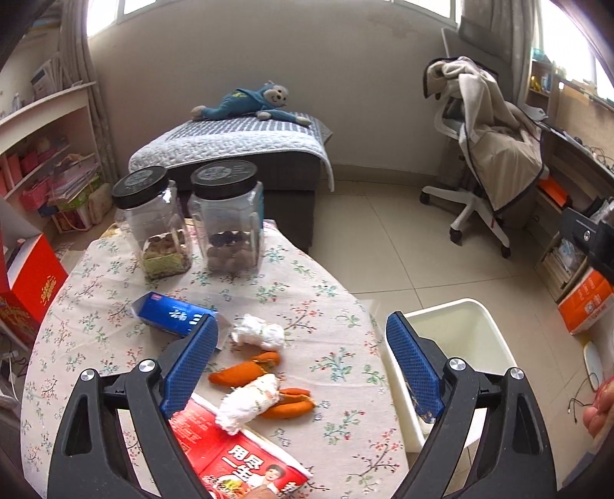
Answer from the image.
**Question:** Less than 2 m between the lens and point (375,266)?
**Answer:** yes

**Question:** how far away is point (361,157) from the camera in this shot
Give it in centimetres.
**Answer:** 117.3 cm

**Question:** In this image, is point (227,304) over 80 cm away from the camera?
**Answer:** no

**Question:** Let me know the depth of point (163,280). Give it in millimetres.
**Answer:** 347 mm

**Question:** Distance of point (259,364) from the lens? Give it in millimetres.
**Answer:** 251 mm

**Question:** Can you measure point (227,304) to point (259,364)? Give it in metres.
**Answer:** 0.109 m

